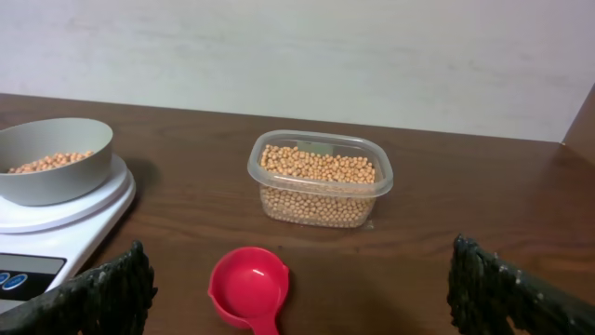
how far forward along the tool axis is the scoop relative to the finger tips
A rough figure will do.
roughly 12 cm

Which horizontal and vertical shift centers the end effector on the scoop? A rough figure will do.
left by 4 cm and down by 13 cm

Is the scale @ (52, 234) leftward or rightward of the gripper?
left

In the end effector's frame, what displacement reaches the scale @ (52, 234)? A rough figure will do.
left by 23 cm, down by 11 cm and forward by 16 cm

